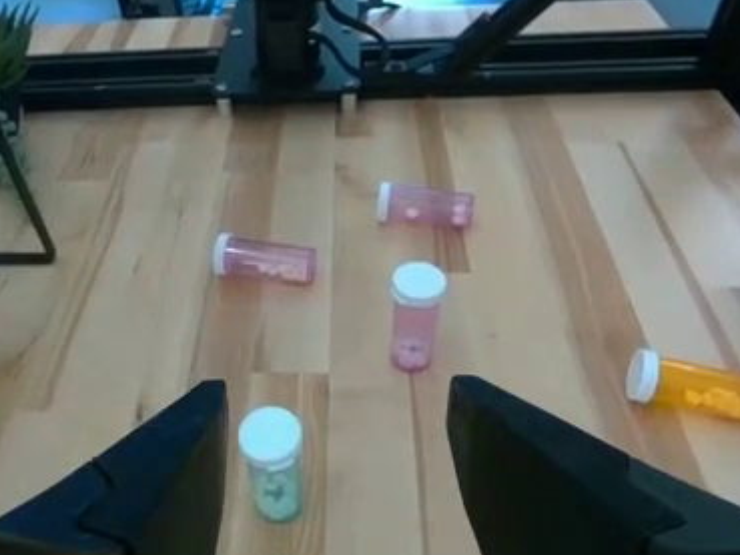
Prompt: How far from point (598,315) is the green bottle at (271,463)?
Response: The distance is about 23.1 centimeters.

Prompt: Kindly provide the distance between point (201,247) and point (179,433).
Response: Around 36.9 centimeters.

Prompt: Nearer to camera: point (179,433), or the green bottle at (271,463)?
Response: Point (179,433).

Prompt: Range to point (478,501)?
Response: It's roughly 9.6 centimeters from the lens.

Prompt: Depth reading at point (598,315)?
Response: I'd estimate 40.2 centimeters.

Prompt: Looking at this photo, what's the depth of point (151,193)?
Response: 47.7 centimeters, roughly.

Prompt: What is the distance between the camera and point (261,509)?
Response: Around 29.6 centimeters.

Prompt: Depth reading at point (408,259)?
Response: Approximately 43.2 centimeters.

